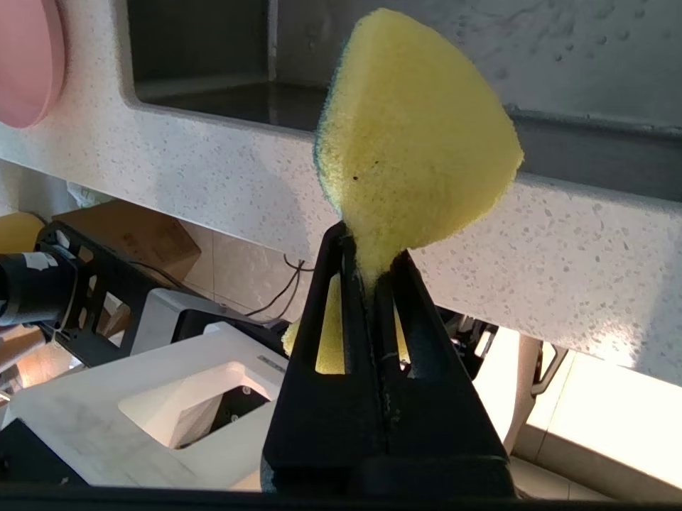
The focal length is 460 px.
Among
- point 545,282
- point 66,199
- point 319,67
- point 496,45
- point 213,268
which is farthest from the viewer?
point 66,199

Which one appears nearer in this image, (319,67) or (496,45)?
(496,45)

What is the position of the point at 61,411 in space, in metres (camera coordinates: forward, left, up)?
(0.273, 0.173, -0.097)

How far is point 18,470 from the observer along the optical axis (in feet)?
0.80

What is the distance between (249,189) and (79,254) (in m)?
0.33

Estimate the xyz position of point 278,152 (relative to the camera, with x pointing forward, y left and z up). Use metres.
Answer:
(0.357, 0.050, 0.081)

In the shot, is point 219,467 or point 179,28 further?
point 179,28

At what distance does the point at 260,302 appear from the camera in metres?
1.68

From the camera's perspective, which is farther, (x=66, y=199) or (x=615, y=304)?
(x=66, y=199)

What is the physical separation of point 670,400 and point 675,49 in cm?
100.8

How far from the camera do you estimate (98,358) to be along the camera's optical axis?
0.56 meters

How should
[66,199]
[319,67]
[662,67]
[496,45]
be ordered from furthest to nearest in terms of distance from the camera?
[66,199] → [319,67] → [496,45] → [662,67]

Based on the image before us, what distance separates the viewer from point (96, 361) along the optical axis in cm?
56.1

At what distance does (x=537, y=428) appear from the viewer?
1275 mm

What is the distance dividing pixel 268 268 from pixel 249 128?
127.7 cm

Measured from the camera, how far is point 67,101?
0.47 m

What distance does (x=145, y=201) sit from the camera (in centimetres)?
45.7

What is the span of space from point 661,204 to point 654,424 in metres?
1.14

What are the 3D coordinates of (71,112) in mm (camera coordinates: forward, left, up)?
(471, 286, 152)

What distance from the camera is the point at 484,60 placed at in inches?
18.14

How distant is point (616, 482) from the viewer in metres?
1.20

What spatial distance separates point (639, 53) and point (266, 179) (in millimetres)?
332

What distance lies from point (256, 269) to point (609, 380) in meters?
1.11
